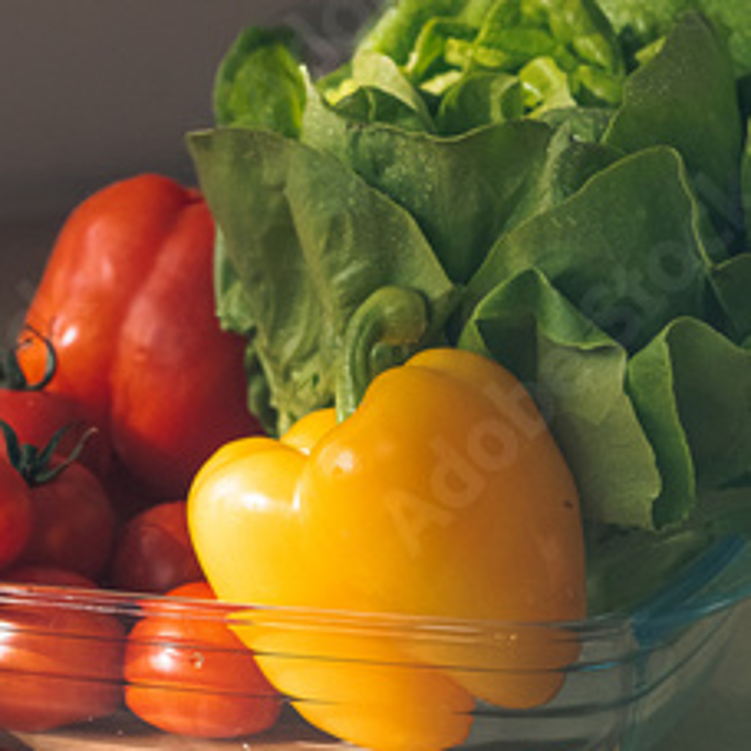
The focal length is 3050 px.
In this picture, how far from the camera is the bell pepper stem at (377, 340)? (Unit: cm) about 68.6cm
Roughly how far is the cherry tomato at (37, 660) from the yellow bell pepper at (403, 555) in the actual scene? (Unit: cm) about 8.4cm
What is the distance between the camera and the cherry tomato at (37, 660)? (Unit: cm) about 67.0cm
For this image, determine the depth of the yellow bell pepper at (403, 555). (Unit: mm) about 655mm
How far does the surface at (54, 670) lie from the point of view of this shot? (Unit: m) about 0.670m
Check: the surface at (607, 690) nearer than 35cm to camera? no
